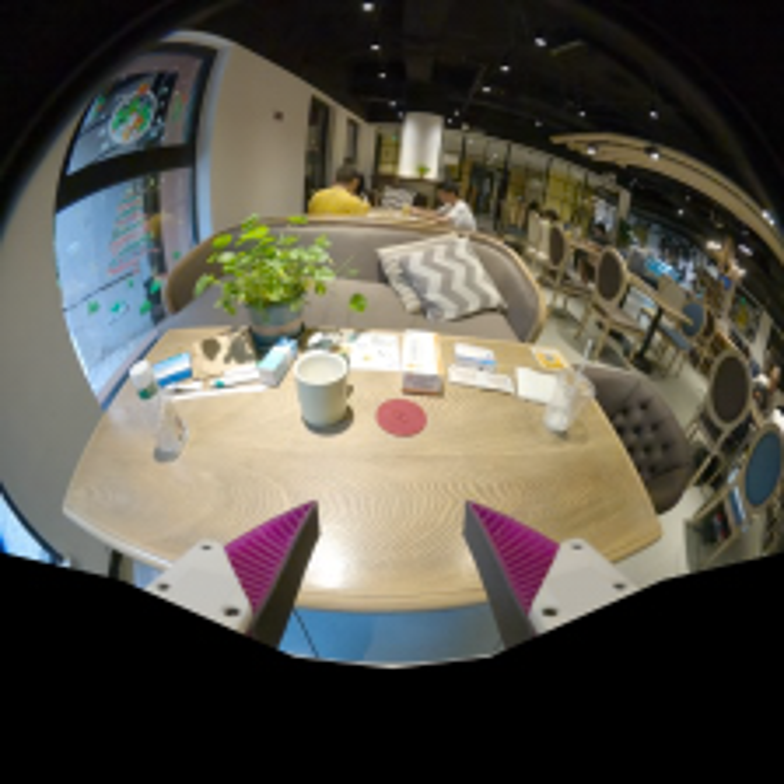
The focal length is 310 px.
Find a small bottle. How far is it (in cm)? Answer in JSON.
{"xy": [162, 421], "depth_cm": 37.4}
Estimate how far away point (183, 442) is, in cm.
43.1
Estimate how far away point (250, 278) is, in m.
0.55
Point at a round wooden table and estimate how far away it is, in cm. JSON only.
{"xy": [369, 491], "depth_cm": 41.7}
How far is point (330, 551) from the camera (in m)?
0.34
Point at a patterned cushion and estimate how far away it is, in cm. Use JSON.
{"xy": [446, 274], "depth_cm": 130.6}
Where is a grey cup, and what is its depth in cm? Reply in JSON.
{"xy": [323, 390], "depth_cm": 44.6}
